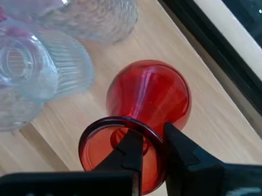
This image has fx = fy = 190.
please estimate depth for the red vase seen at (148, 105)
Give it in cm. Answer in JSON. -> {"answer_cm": 11.2}
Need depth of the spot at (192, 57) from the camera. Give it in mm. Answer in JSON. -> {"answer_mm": 179}
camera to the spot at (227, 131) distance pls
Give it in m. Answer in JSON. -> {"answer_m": 0.187}
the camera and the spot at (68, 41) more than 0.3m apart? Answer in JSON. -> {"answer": false}
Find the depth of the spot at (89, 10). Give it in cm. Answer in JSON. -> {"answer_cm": 9.7}
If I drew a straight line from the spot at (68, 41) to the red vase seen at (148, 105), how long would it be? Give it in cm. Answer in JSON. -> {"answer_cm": 9.7}
